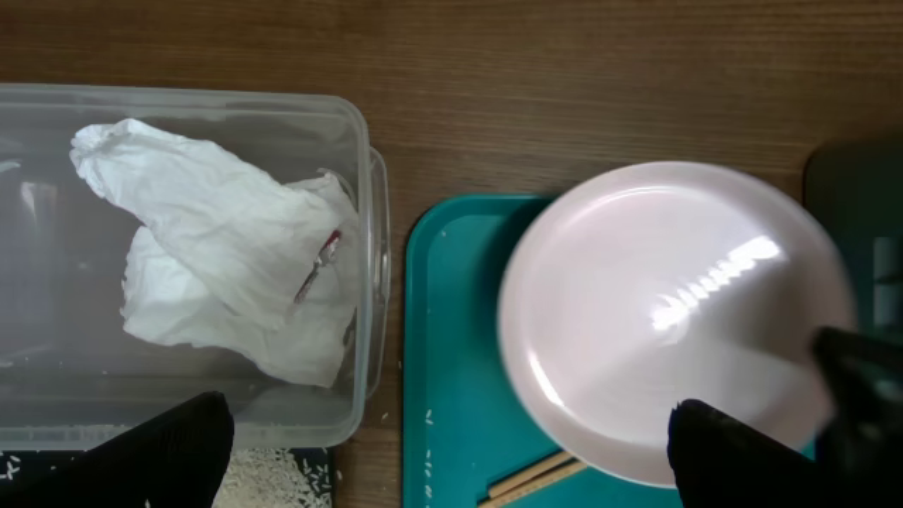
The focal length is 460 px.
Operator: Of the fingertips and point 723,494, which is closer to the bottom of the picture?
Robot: Point 723,494.
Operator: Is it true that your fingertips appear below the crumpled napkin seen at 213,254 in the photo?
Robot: Yes.
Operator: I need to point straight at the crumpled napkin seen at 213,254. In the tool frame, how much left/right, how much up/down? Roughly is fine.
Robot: 6 in to the left, then 2 in down.
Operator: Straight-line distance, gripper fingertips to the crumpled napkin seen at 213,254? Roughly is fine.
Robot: 10 in.
